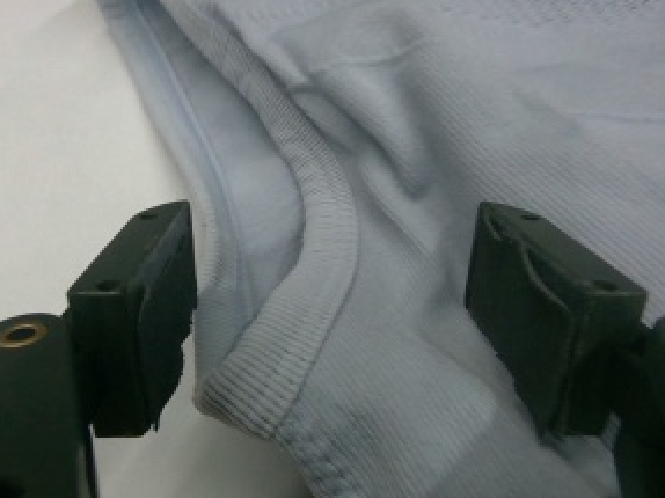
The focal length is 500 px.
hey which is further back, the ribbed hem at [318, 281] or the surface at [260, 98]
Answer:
I'd go with the surface at [260, 98].
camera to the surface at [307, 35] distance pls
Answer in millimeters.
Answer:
It's about 173 mm away.
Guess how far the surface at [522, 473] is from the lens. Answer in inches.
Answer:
The depth is 3.7 in.
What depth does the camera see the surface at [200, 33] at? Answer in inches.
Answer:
It's 6.8 in away.
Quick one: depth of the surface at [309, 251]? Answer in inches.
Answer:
The surface at [309, 251] sits about 5.1 in away.
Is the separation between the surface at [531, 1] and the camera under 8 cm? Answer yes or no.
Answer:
no
